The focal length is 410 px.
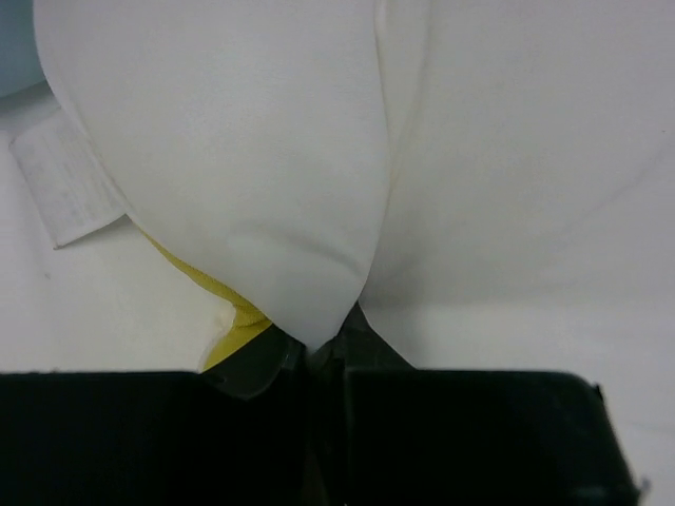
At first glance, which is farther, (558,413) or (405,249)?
(405,249)

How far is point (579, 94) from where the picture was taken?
200 mm

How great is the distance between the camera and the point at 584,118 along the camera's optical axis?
0.658 feet

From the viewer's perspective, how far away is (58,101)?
17.2cm

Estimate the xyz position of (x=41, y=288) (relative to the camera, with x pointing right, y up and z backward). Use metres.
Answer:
(-0.140, -0.014, -0.191)

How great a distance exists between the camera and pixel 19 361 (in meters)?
0.191

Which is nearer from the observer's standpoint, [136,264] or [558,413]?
[558,413]

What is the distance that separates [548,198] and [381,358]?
154 millimetres

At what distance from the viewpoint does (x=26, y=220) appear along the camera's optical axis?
18.8cm

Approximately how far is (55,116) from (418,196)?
168mm

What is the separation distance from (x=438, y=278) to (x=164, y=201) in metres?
0.128

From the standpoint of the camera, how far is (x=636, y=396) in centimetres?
20.7

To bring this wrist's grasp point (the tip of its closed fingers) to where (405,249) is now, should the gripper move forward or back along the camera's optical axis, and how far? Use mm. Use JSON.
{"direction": "forward", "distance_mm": 42}

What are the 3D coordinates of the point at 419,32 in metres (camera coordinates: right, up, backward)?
(0.036, 0.104, -0.188)

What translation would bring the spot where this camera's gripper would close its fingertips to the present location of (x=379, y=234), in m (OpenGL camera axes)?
(0.024, 0.027, -0.039)

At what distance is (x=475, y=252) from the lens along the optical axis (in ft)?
0.643

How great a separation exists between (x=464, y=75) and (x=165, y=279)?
171mm

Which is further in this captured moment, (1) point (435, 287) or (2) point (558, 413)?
(1) point (435, 287)

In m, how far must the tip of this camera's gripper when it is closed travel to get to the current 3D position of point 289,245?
0.030

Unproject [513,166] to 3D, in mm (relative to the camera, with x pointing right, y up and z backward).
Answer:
(83, 45, -197)

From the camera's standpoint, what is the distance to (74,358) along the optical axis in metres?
0.189

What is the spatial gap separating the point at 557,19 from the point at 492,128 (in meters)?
0.062

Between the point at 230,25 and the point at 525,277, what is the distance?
0.180 meters

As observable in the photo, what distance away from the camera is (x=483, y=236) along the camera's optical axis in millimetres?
196

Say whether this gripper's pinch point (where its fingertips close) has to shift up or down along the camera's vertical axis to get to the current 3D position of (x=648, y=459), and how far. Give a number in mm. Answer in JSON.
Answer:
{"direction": "down", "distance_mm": 86}
